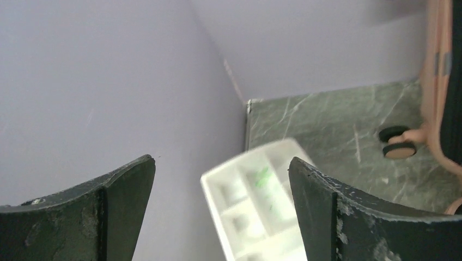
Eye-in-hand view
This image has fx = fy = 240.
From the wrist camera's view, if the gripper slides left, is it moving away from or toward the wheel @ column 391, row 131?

away from

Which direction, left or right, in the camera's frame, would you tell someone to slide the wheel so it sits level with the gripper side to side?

left

